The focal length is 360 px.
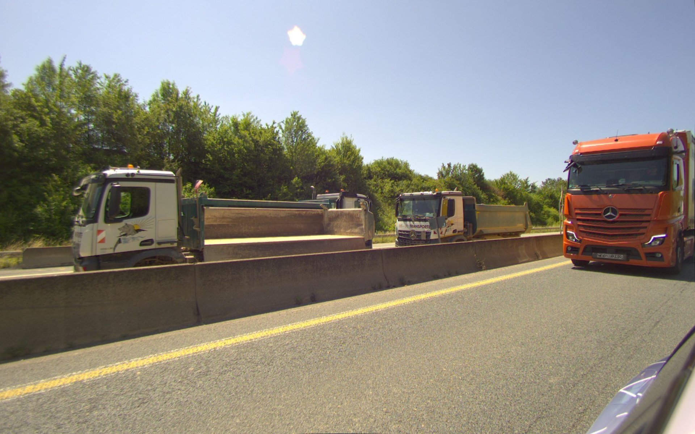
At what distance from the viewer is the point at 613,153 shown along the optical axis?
991cm

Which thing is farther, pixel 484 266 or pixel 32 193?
pixel 32 193

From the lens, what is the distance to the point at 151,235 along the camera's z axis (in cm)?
856

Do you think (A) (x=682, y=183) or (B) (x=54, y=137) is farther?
(B) (x=54, y=137)

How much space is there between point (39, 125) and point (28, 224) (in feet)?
22.5

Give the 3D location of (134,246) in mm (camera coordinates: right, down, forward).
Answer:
(-4837, 759, 8344)

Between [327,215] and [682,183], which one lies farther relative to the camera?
[327,215]

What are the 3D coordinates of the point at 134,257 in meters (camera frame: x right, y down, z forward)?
(-4.80, 0.99, 8.28)

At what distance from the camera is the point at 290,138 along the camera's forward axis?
37659 mm

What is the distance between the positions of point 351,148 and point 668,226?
3607cm

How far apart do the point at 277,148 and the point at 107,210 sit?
28024 millimetres

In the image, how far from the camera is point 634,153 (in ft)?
31.4

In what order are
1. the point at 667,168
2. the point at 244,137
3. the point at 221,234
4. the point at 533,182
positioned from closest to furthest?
1. the point at 667,168
2. the point at 221,234
3. the point at 244,137
4. the point at 533,182

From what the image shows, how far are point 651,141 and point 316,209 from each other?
1065cm

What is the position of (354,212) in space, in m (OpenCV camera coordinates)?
(0.45, -0.03, 13.54)

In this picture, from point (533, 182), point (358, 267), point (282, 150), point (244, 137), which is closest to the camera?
point (358, 267)

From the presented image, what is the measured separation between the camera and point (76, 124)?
29.9 metres

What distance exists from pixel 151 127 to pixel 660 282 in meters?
33.9

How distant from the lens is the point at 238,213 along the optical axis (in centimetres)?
1242

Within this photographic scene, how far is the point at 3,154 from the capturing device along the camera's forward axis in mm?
23055

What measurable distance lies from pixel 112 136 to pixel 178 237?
2526 cm

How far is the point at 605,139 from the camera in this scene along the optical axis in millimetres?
10237

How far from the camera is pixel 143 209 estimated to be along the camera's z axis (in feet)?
27.8
